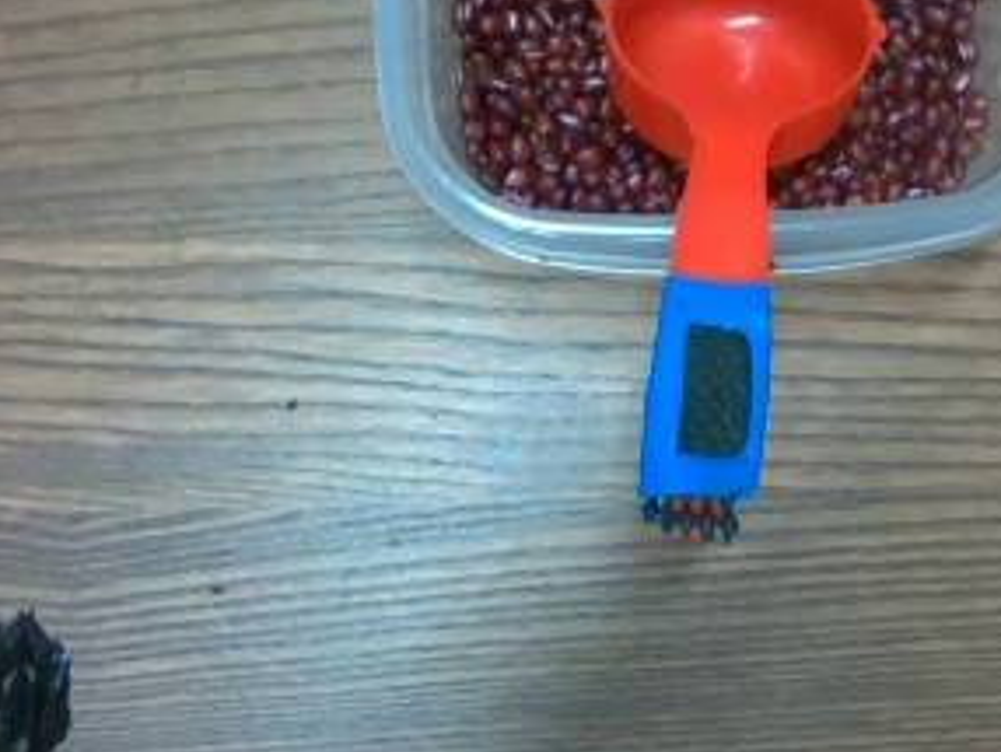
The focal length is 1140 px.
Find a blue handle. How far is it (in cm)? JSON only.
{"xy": [708, 365], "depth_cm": 21.6}
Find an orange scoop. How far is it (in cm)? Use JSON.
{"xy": [747, 33], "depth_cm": 29.5}
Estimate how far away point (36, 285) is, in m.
0.31
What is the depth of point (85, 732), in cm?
28.9
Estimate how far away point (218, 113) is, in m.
0.32
